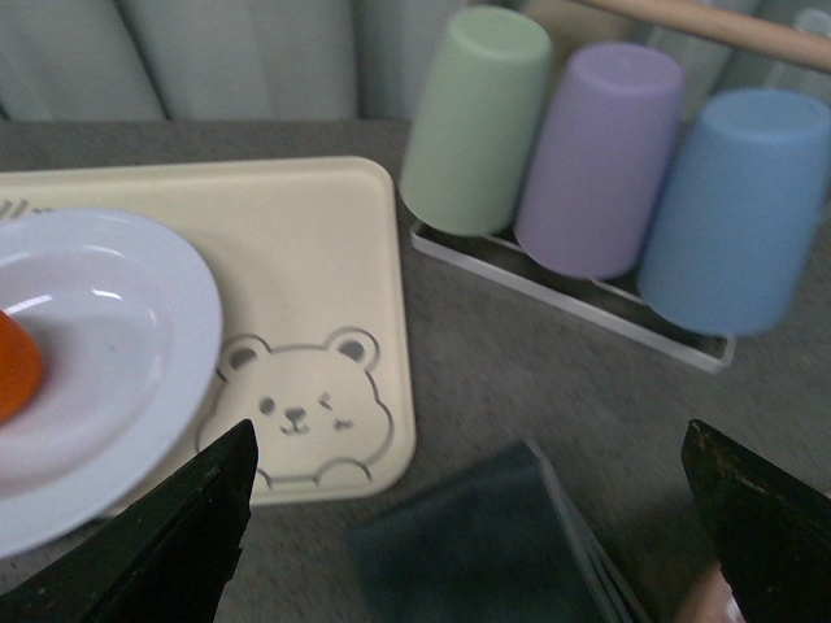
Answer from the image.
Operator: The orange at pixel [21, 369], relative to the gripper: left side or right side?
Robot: left
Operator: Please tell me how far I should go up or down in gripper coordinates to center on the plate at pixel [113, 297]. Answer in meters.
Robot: down by 0.096 meters
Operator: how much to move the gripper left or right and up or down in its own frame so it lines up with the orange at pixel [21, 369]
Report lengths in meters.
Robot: left by 0.232 meters, then down by 0.100 meters
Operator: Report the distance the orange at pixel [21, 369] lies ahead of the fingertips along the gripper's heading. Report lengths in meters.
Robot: 0.159 meters
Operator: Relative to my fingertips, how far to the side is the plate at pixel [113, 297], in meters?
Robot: left by 0.218 meters
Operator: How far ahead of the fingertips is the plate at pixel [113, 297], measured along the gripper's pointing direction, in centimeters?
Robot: 23.7 centimeters
